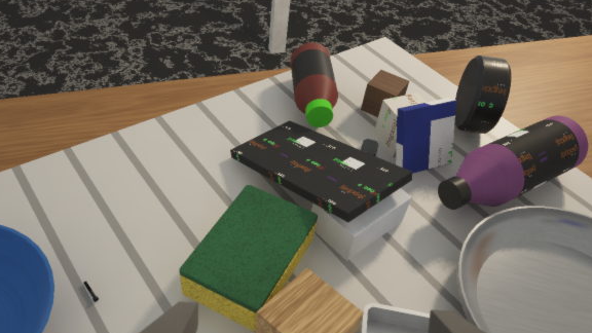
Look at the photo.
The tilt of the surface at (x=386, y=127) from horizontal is 90°.
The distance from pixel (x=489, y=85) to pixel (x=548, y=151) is 94 millimeters.
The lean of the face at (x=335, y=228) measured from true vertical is 1°.
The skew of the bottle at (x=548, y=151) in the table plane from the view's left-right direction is 33°.
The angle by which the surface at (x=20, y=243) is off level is 60°.
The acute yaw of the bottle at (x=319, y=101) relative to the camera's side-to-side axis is 85°.
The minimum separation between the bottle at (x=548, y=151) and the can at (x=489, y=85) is 22 millimeters.
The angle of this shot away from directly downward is 47°.
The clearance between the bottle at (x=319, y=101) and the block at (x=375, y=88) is 34 millimeters.
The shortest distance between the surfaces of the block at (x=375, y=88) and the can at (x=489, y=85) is 63 millimeters.
